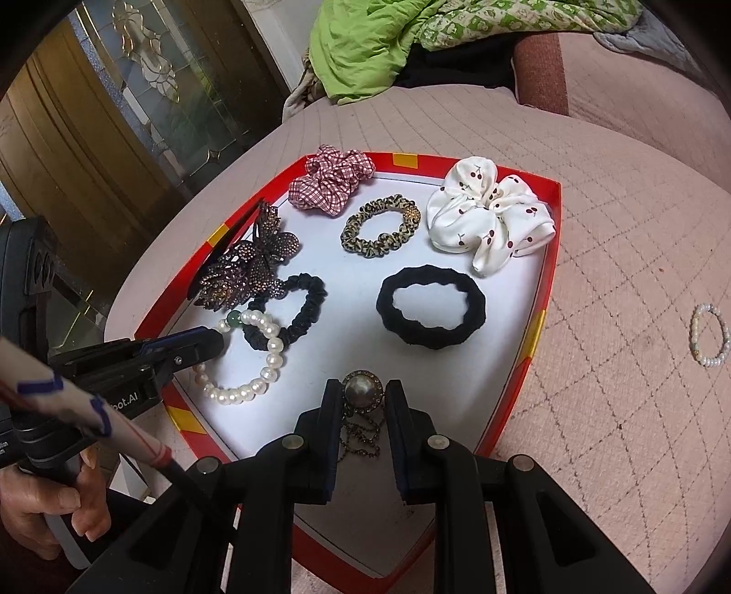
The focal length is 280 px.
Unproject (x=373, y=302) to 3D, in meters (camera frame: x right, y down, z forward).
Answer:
(0.007, -0.008, 0.166)

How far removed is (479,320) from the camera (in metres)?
0.135

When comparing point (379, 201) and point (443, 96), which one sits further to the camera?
point (443, 96)

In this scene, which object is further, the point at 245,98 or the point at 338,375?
the point at 245,98

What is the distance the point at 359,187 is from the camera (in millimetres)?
247

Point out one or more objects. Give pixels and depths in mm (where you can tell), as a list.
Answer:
- pearl brooch (360, 392): 122 mm
- pink quilted bed (617, 274)
- leopard scrunchie (380, 225): 204 mm
- white scrunchie (491, 215): 142 mm
- black hair band (432, 313)
- small bead ring (709, 335)

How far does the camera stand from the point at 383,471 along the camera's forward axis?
11.4cm

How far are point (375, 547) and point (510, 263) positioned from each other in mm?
172

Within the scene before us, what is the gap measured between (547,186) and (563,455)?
179 millimetres

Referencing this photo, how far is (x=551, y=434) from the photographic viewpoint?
102 millimetres

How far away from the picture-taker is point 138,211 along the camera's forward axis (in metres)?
0.622

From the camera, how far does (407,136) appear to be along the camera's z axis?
31.4 centimetres

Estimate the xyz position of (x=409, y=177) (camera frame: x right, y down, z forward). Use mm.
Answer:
(44, -125, 230)

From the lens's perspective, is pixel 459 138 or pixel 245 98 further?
pixel 245 98

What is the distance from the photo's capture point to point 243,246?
0.184 meters

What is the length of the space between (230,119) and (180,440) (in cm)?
103.4

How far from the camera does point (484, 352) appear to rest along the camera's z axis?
0.429ft

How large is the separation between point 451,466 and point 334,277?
145 mm
